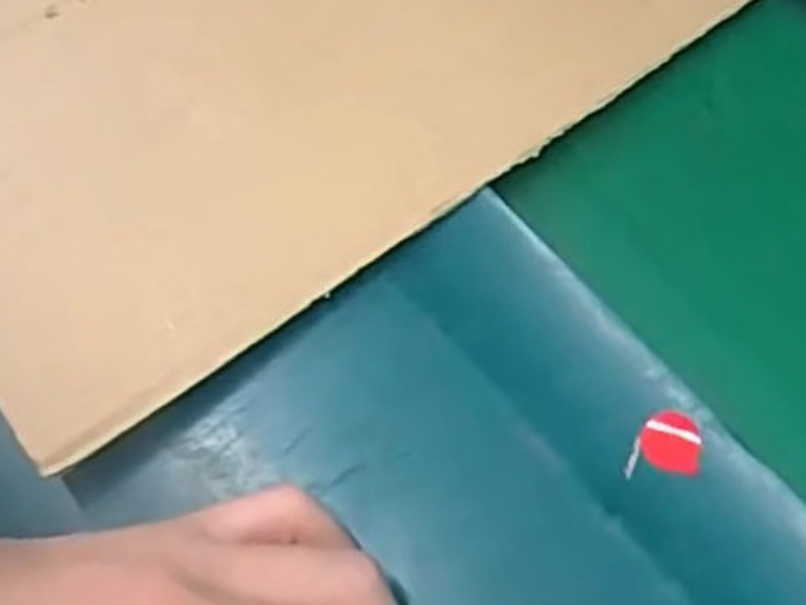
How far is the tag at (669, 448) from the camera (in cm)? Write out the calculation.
Endpoints: (632, 444), (703, 444)
True size ≈ 2.0 cm
Size in pixels = 703 − 632 = 71 px
Focal length ≈ 1090 px
Distance from the camera = focal length × true size / size in pixels = 1090 × 2.0 / 71 = 30.7 cm
